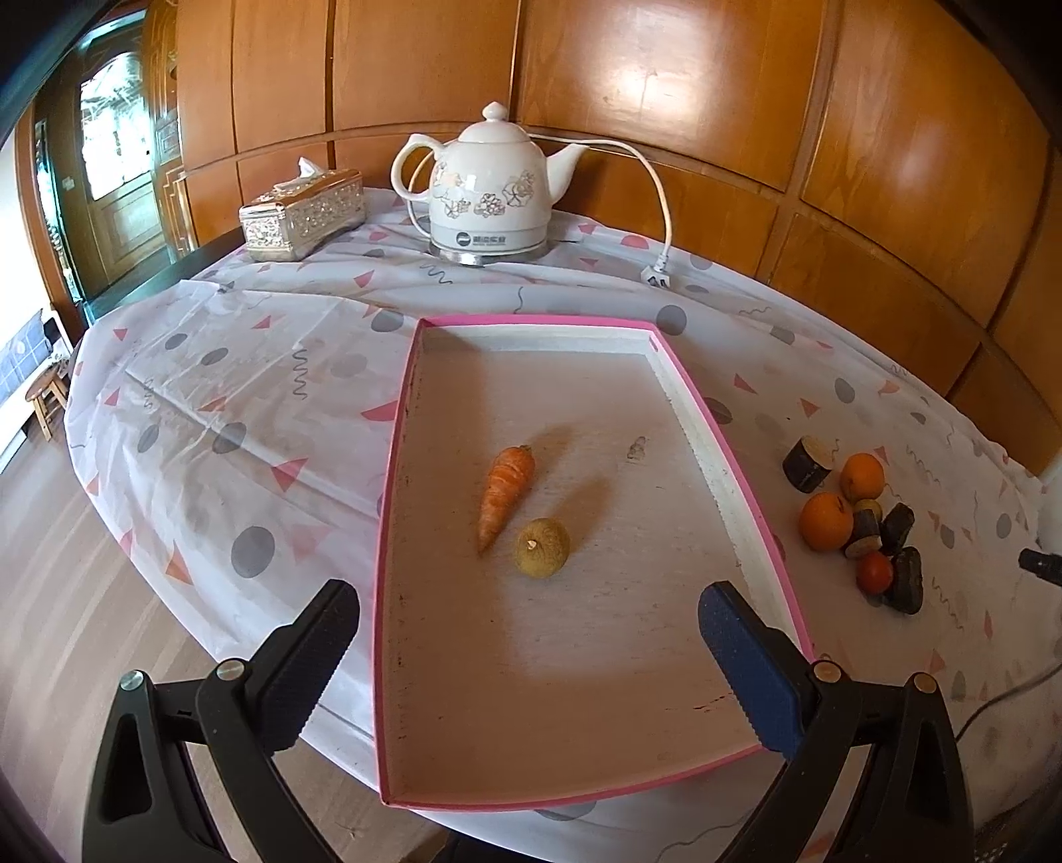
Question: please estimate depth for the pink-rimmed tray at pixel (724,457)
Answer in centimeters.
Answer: Maybe 22.5 centimeters.

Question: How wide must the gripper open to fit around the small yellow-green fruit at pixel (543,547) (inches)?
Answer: Somewhere near 1.0 inches.

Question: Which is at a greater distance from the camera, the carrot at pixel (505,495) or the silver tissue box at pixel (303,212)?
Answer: The silver tissue box, it's more distant.

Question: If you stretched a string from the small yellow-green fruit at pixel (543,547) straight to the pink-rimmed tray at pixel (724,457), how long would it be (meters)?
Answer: 0.126 meters

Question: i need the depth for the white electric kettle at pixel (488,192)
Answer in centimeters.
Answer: Around 37.0 centimeters.

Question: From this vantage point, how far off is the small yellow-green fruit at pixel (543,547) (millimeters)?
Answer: Roughly 182 millimeters from the viewpoint.

